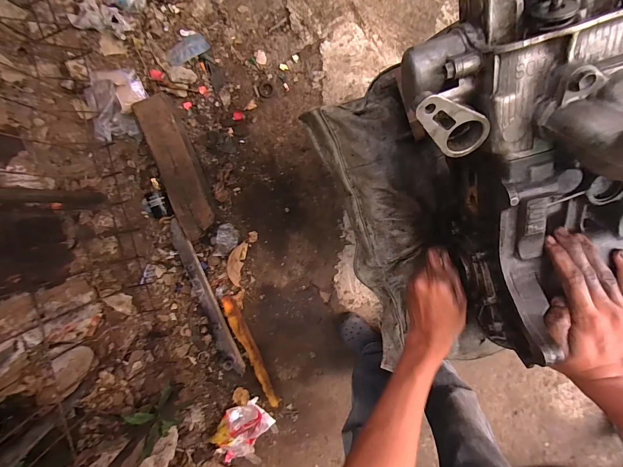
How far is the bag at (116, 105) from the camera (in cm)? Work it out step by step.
Opposite edges: (112, 70), (112, 141)
Actual size ≈ 22.1 cm
Apparent size = 141 - 70 = 71 px
Focal length ≈ 300 px
Depth = focal length × actual size / apparent size = 300 × 22.1 / 71 = 93.4 cm
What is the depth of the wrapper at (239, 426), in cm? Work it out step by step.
Opposite edges: (216, 451), (266, 411)
Actual size ≈ 23.4 cm
Apparent size = √((266 - 216)² + (451 - 411)²) = 64 px
Depth = focal length × actual size / apparent size = 300 × 23.4 / 64 = 109.7 cm
